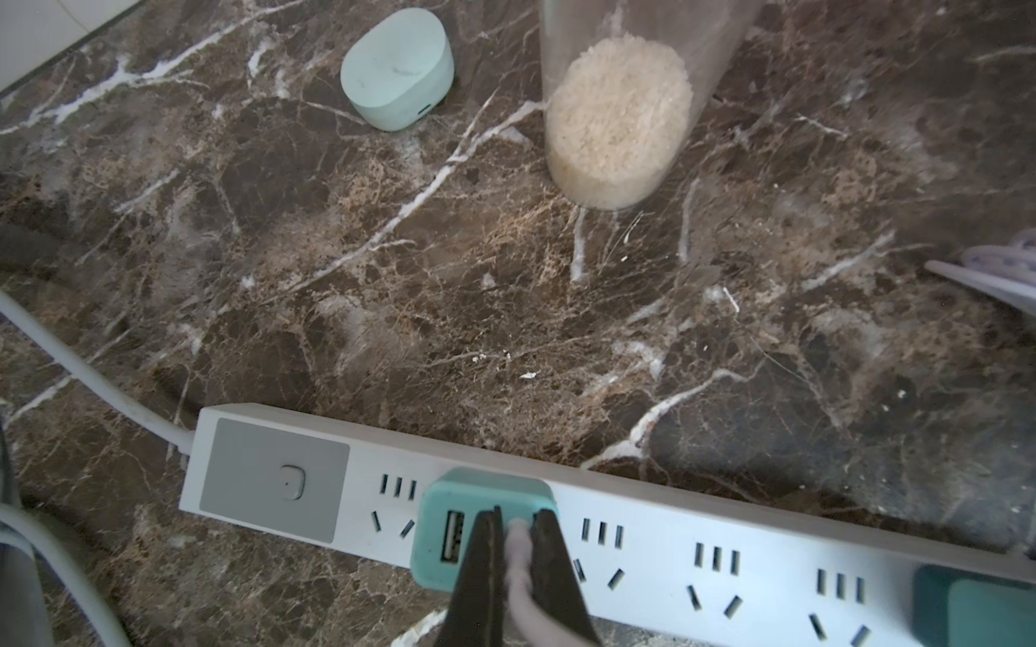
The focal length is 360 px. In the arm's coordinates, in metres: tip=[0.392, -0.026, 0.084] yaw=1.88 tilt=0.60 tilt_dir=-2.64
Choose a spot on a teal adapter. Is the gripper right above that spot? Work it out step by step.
Teal adapter: pixel (465, 493)
Spot straight below the gripper: (513, 527)
Offset right in the image ≈ -0.016 m
Offset up in the image ≈ 0.005 m
Image right, in the arm's axes = (cos(yaw), sin(yaw)) = (cos(1.88), sin(1.88)) = (-0.304, 0.953)
Image up, in the arm's axes = (-sin(yaw), cos(yaw)) = (-0.953, -0.304)
Move = offset right * image right + offset up * image up = -0.016 * (-0.304, 0.953) + 0.005 * (-0.953, -0.304) = (0.000, -0.017) m
New position = tip + move = (0.392, -0.026) + (0.000, -0.017) = (0.392, -0.043) m
Length of the move = sqrt(0.000^2 + (-0.017)^2) = 0.017 m
Lined up (within 0.02 m)? 0.017 < 0.02, so yes
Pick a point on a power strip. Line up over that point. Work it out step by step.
Power strip: pixel (688, 564)
Spot straight below the gripper: (513, 527)
Offset right in the image ≈ 0.059 m
Offset up in the image ≈ -0.029 m
Image right, in the arm's axes = (cos(yaw), sin(yaw)) = (cos(1.88), sin(1.88)) = (-0.304, 0.953)
Image up, in the arm's axes = (-sin(yaw), cos(yaw)) = (-0.953, -0.304)
Move = offset right * image right + offset up * image up = 0.059 * (-0.304, 0.953) + (-0.029) * (-0.953, -0.304) = (0.010, 0.065) m
New position = tip + move = (0.392, -0.026) + (0.010, 0.065) = (0.402, 0.039) m
Length of the move = sqrt(0.010^2 + 0.065^2) = 0.066 m
Lined up already (within 0.02 m)? 0.066 >= 0.02, so no
